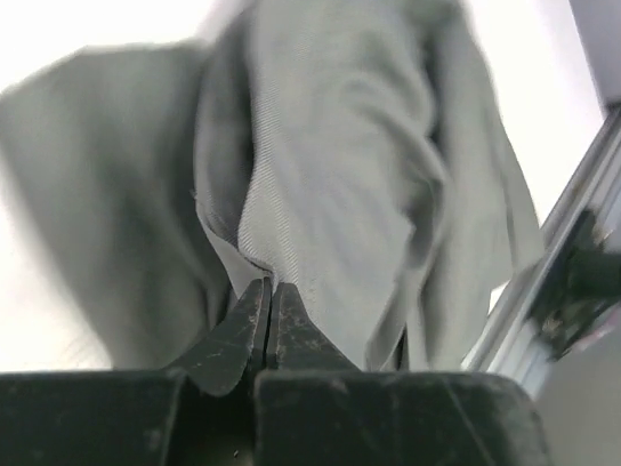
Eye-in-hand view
Tell me which of point (606, 311) and the cloth located at (346, 166) sits nearer to the lens. Answer in a sentence. Answer: The nearer to the camera, of point (606, 311) and the cloth located at (346, 166), is the cloth located at (346, 166).
Tell me which of point (142, 324) and point (613, 159) sits nearer to the lens. Answer in a sentence. Answer: The nearer to the camera, of point (142, 324) and point (613, 159), is point (142, 324).
Tell me which of point (413, 65) and point (7, 85) sits nearer to the lens. Answer in a sentence. Answer: The nearer to the camera, of point (413, 65) and point (7, 85), is point (7, 85).
Tell me the distance from the viewpoint to point (191, 67). Answer in a sentence. Answer: The estimated depth of point (191, 67) from the camera is 0.266 metres.
Using depth, how far is point (413, 65) from the cloth located at (346, 166)? Answer in a sentence. Answer: Measured in 3D, the distance from point (413, 65) to the cloth located at (346, 166) is 0.105 metres.
